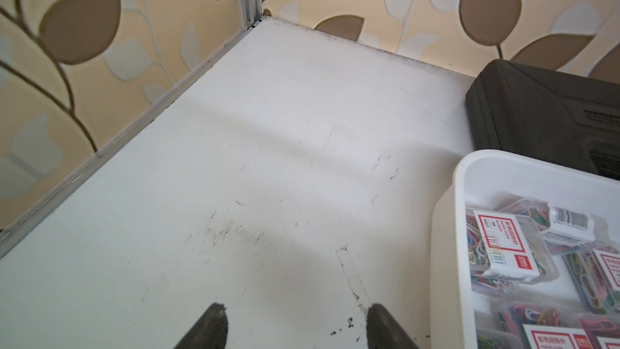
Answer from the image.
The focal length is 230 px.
If the storage box at (496, 176) swapped spots with whatever lies at the centre of the frame, would the storage box at (496, 176) head left or right?
left

Facing the same way as the lens, would the black case at (544, 114) be off to your left or right?
right

